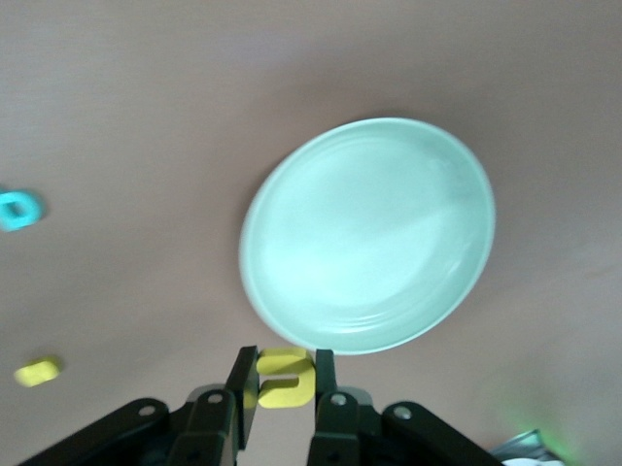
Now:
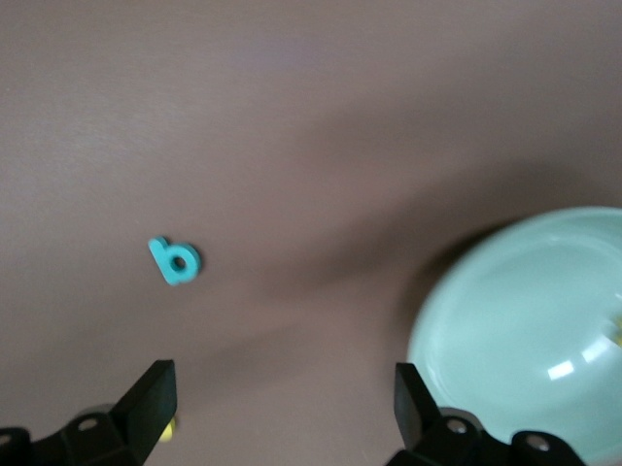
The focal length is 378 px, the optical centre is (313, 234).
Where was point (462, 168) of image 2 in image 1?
[264, 91]
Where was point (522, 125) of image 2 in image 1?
[311, 46]
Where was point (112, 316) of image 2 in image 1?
out of view
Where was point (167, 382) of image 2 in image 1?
on the gripper
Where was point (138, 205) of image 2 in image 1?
out of view
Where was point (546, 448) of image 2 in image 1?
on the gripper
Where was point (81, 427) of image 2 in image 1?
on the gripper
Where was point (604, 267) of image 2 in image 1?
[406, 170]
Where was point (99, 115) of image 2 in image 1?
out of view
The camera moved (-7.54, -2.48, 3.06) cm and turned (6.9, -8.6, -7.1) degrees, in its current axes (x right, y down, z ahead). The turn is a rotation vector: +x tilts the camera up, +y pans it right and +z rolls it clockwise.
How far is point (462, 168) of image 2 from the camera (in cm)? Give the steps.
Match in image 1: (264, 91)
Lens distortion: small
With the camera's turn undone = (264, 91) rotated by (-6.9, 8.6, 7.1) degrees = (336, 140)
Disparity in x = 336 - 462 = -126 px
Pixels from centre = 336 - 313 = 23 px
Depth = (focal length × move right - pixels from centre × move ahead) / disparity = (378 × (-7.54) - 23 × 3.06) / (-126) = (-2850.12 - 70.38) / (-126) = -2920.5 / (-126) = 23.2 cm
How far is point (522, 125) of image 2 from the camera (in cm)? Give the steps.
Match in image 1: (311, 46)
Lens distortion: small
With the camera's turn undone = (311, 46) rotated by (-6.9, 8.6, 7.1) degrees = (387, 102)
Disparity in x = 387 - 522 = -135 px
Pixels from centre = 387 - 313 = 74 px
Depth = (focal length × move right - pixels from centre × move ahead) / disparity = (378 × (-7.54) - 74 × 3.06) / (-135) = (-2850.12 - 226.44) / (-135) = -3076.56 / (-135) = 22.8 cm
